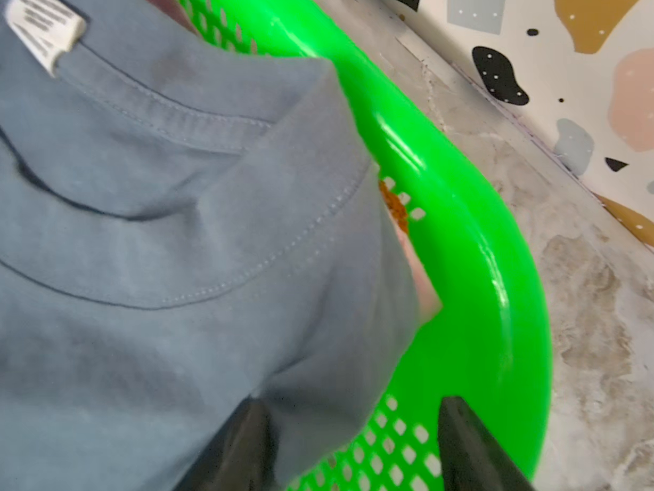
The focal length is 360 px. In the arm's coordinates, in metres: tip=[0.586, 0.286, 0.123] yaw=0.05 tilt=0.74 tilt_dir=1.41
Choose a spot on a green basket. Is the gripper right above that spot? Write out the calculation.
Green basket: at (477, 356)
Spot straight below the gripper: (321, 365)
Gap right in the picture ~ 0.043 m
Gap up in the picture ~ 0.012 m
Picture right, in the arm's axes = (cos(yaw), sin(yaw)) = (cos(0.05), sin(0.05)) = (0.999, 0.050)
Picture up, in the arm's axes = (-sin(yaw), cos(yaw)) = (-0.050, 0.999)
Move = gap right * picture right + gap up * picture up = 0.043 * (0.999, 0.050) + 0.012 * (-0.050, 0.999) = (0.042, 0.014) m
Target = tip + move = (0.586, 0.286) + (0.042, 0.014) = (0.628, 0.300) m
Length of the move = sqrt(0.042**2 + 0.014**2) = 0.044 m
Lined up (within 0.02 m)? 0.044 >= 0.02, so no
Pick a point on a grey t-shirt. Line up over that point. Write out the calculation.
Grey t-shirt: at (126, 251)
Spot straight below the gripper: (321, 365)
Gap right in the picture ~ -0.066 m
Gap up in the picture ~ 0.040 m
Picture right, in the arm's axes = (cos(yaw), sin(yaw)) = (cos(0.05), sin(0.05)) = (0.999, 0.050)
Picture up, in the arm's axes = (-sin(yaw), cos(yaw)) = (-0.050, 0.999)
Move = gap right * picture right + gap up * picture up = -0.066 * (0.999, 0.050) + 0.040 * (-0.050, 0.999) = (-0.068, 0.037) m
Target = tip + move = (0.586, 0.286) + (-0.068, 0.037) = (0.518, 0.323) m
Length of the move = sqrt((-0.068)**2 + 0.037**2) = 0.077 m
Lined up already (within 0.02 m)? 0.077 >= 0.02, so no
